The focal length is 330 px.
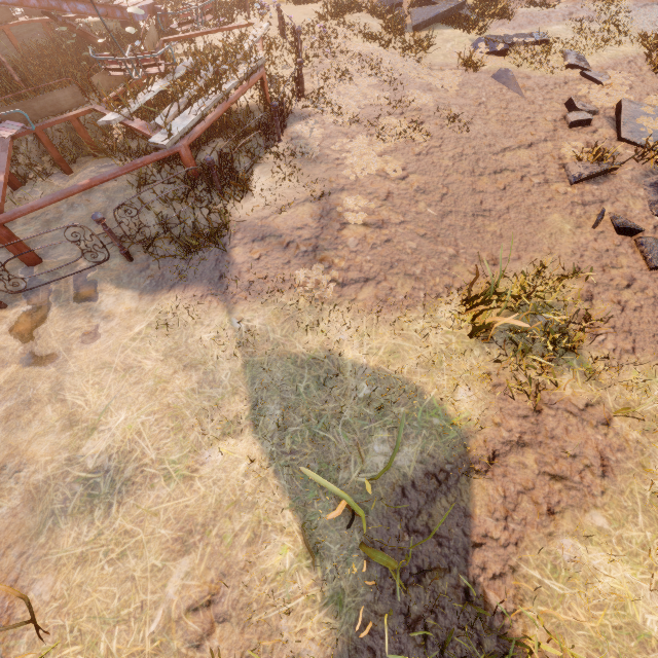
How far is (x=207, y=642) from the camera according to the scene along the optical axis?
299 centimetres

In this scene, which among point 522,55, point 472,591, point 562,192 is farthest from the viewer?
point 522,55

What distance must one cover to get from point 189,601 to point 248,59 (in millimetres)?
9746

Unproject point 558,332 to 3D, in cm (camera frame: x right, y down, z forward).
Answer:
(337, 5, 482)

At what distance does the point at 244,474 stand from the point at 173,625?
1.38 meters

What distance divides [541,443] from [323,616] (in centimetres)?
295

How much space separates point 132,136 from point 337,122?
4.52 metres

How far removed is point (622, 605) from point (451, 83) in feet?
35.3

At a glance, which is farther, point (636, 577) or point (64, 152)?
point (64, 152)

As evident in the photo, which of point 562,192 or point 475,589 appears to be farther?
point 562,192

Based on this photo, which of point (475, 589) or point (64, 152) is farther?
point (64, 152)

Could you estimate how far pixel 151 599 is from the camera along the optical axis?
316 cm

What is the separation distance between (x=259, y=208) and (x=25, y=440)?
4.72m

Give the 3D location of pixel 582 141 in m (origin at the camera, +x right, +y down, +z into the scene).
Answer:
(5.61, -4.15, 7.29)

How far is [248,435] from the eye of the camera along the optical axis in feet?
12.8

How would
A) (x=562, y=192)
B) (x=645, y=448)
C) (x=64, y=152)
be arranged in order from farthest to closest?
(x=64, y=152)
(x=562, y=192)
(x=645, y=448)

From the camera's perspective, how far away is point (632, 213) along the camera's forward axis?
6.05 m

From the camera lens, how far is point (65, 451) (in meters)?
3.92

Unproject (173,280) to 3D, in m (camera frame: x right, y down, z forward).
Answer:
(-2.50, -0.78, 5.28)

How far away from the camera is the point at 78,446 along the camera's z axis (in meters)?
3.94

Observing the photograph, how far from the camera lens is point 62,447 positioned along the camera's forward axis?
3947 millimetres

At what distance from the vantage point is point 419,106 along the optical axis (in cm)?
761

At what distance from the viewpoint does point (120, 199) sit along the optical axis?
6.32 m
